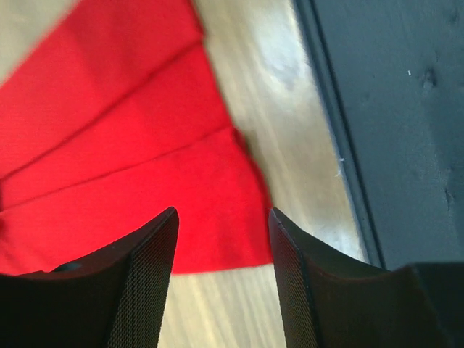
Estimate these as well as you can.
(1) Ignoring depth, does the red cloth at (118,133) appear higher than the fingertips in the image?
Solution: Yes.
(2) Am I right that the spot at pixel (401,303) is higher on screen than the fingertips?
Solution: No.
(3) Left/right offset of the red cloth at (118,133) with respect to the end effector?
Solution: Left by 9.4 cm.
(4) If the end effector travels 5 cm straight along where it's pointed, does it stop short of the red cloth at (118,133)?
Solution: Yes.
